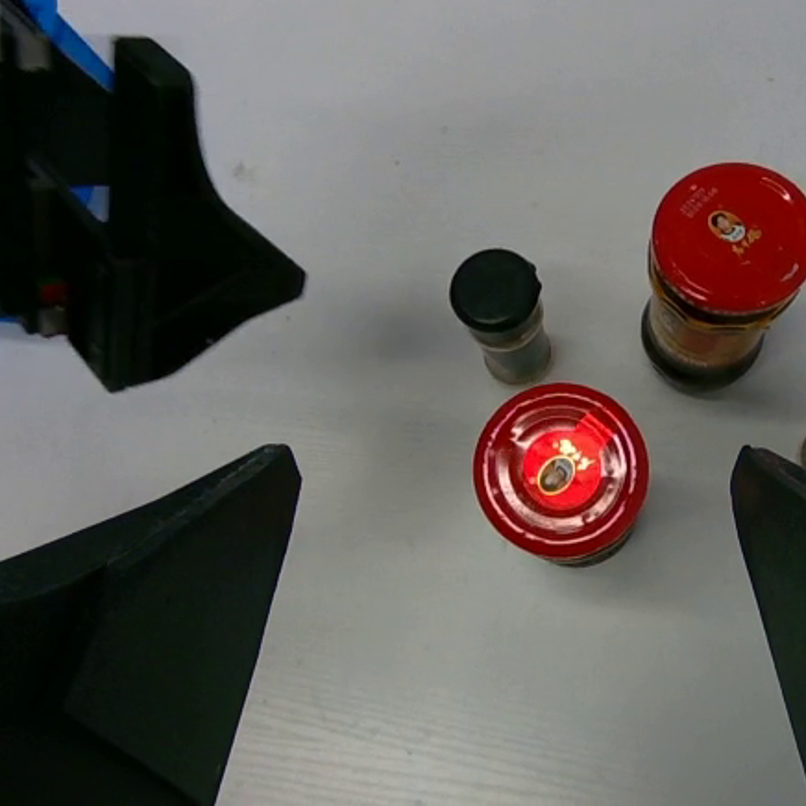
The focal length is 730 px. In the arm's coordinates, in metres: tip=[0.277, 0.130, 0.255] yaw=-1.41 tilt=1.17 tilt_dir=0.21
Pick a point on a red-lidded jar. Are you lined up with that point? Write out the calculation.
Red-lidded jar: at (562, 450)
Going straight down, the gripper lands at: (557, 520)
Offset right in the picture ≈ 0.003 m
Offset up in the picture ≈ 0.026 m
Picture right, in the arm's axes = (cos(yaw), sin(yaw)) = (cos(-1.41), sin(-1.41)) = (0.160, -0.987)
Picture up, in the arm's axes = (-sin(yaw), cos(yaw)) = (0.987, 0.160)
Move = offset right × picture right + offset up × picture up = 0.003 × (0.160, -0.987) + 0.026 × (0.987, 0.160) = (0.026, 0.001) m
Target = tip + move = (0.277, 0.130) + (0.026, 0.001) = (0.303, 0.131) m
Length of the move = √(0.026² + 0.001²) = 0.026 m
Lined up (within 0.02 m)? 0.026 ≥ 0.02, so no
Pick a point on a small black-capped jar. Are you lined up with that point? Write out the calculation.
Small black-capped jar: at (492, 287)
Going straight down, the gripper lands at: (557, 520)
Offset right in the picture ≈ -0.028 m
Offset up in the picture ≈ 0.106 m
Picture right, in the arm's axes = (cos(yaw), sin(yaw)) = (cos(-1.41), sin(-1.41)) = (0.160, -0.987)
Picture up, in the arm's axes = (-sin(yaw), cos(yaw)) = (0.987, 0.160)
Move = offset right × picture right + offset up × picture up = -0.028 × (0.160, -0.987) + 0.106 × (0.987, 0.160) = (0.100, 0.045) m
Target = tip + move = (0.277, 0.130) + (0.100, 0.045) = (0.377, 0.175) m
Length of the move = √(0.100² + 0.045²) = 0.110 m
Lined up (within 0.02 m)? 0.110 ≥ 0.02, so no
